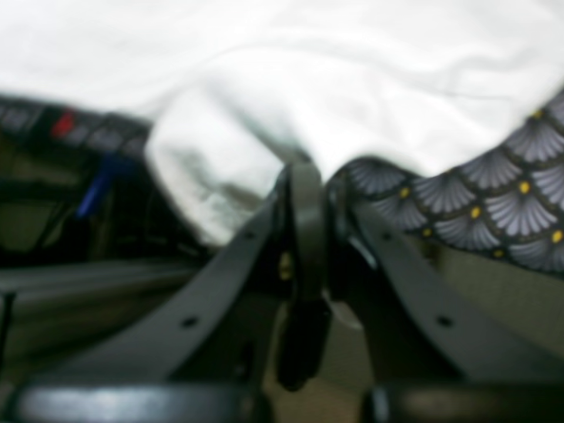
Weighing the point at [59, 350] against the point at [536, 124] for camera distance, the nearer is the point at [536, 124].
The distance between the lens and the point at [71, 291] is 25.5 cm.
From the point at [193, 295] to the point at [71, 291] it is 23.6 cm.
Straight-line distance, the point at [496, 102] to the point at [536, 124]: 3.4 cm.
